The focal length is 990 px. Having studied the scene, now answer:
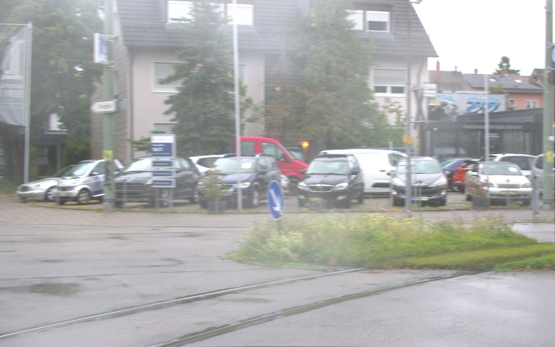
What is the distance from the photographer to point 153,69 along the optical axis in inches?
1855

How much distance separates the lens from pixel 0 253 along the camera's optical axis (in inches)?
609

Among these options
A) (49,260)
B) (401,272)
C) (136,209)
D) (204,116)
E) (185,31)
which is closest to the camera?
(401,272)

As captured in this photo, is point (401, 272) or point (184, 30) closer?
point (401, 272)

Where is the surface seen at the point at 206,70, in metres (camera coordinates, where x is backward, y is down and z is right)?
(-42.61, -4.23, -2.99)

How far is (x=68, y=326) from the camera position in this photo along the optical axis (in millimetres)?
8838

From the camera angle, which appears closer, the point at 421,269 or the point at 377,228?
the point at 421,269

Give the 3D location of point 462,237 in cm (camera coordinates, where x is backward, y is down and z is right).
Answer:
(-1630, 111, 307)

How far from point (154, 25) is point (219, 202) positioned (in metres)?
21.3

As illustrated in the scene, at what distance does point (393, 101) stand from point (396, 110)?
344 cm

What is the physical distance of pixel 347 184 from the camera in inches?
1164

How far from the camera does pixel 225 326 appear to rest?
351 inches

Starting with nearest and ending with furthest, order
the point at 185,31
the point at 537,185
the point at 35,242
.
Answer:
the point at 35,242 → the point at 537,185 → the point at 185,31

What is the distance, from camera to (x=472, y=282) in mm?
12030

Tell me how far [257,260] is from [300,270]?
144 cm

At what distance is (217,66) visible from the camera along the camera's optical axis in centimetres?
4345

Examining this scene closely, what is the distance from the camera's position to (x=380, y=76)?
5065cm

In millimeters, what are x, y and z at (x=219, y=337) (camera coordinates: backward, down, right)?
(-8477, 1419, -481)

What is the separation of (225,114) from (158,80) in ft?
21.9

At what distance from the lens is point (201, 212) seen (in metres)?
27.5

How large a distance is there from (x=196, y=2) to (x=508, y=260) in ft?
119

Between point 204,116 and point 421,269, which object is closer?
point 421,269

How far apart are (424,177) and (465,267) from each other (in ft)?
55.2
